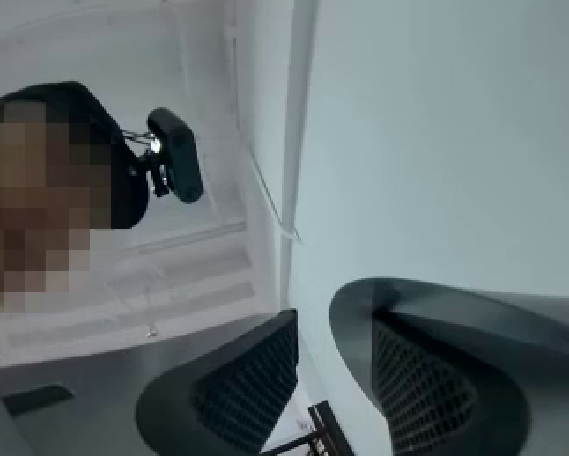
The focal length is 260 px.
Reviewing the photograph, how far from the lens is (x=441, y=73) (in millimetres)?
303

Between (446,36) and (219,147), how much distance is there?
1.98 metres

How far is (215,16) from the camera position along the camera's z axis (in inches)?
50.30

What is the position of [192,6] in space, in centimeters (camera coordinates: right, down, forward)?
(-57.6, -121.4, 118.0)

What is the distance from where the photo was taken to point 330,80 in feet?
2.03

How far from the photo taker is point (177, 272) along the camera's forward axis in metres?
3.48

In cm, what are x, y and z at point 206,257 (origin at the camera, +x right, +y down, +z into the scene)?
(-99.2, 39.3, 346.1)

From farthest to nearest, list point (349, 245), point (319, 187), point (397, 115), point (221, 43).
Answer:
point (221, 43), point (319, 187), point (349, 245), point (397, 115)

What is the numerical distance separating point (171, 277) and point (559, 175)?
150.21 inches

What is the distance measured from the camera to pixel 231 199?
266.0cm

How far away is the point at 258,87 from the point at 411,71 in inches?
36.72

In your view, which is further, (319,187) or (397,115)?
(319,187)

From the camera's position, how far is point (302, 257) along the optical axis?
135.7cm

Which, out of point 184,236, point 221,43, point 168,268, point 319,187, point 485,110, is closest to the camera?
point 485,110

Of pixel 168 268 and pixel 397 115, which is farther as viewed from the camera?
pixel 168 268

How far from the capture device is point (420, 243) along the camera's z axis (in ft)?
1.55

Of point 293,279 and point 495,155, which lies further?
point 293,279

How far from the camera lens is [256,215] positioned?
6.966 feet

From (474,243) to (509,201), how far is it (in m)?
0.10

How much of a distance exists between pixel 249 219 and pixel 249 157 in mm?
1016

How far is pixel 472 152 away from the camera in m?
0.30

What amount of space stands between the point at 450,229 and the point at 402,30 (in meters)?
0.35

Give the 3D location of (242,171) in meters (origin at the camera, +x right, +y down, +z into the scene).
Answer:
(-0.355, -0.455, 2.168)
